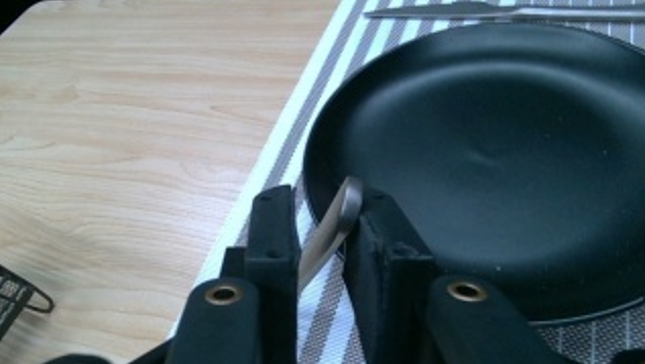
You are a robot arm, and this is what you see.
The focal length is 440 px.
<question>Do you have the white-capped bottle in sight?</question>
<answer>No.</answer>
